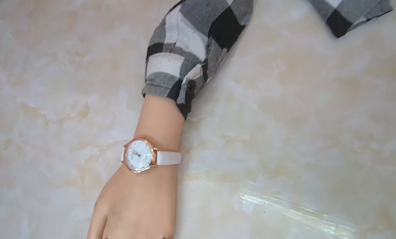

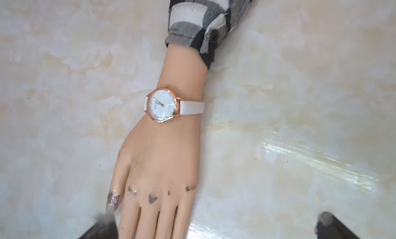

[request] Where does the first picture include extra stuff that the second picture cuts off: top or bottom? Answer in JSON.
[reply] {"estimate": "top"}
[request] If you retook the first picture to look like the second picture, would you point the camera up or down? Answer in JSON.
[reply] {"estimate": "down"}
